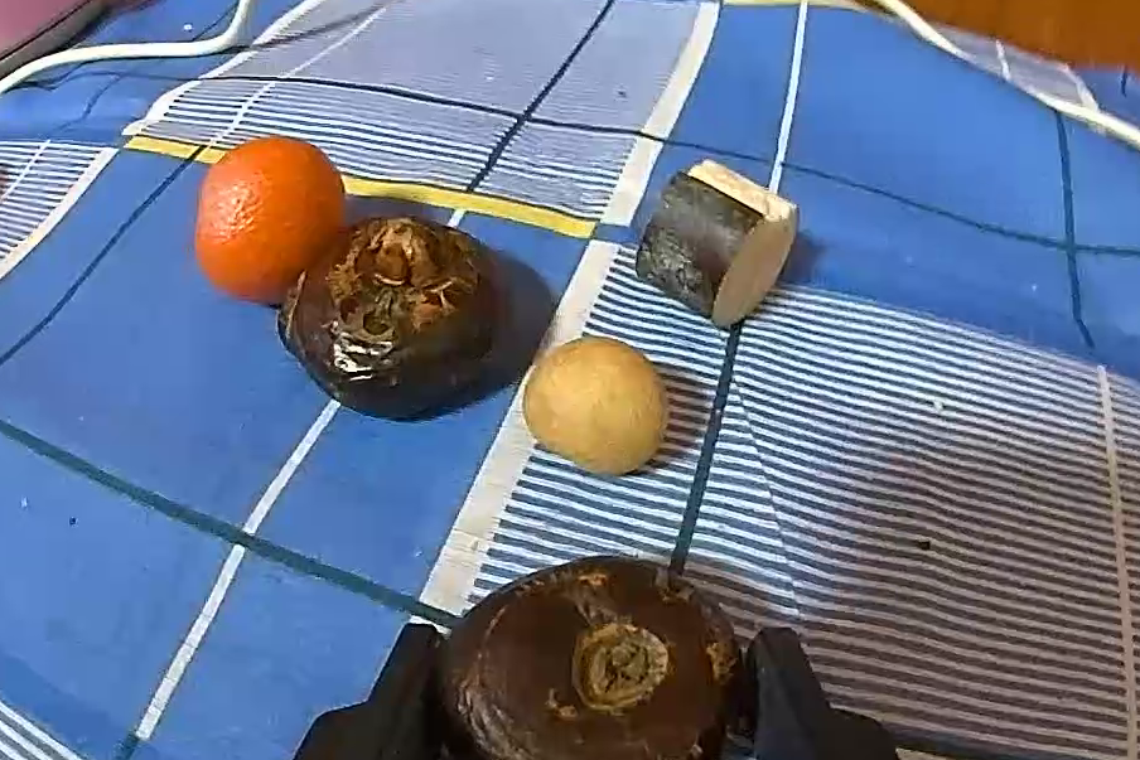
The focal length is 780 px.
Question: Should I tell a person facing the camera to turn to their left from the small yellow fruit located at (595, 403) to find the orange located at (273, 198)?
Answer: no

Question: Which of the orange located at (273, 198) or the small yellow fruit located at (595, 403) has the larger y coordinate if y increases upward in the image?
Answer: the orange

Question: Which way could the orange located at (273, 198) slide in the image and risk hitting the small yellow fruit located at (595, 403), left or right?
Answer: right

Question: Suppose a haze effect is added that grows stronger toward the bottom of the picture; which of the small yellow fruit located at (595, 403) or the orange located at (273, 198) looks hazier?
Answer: the small yellow fruit

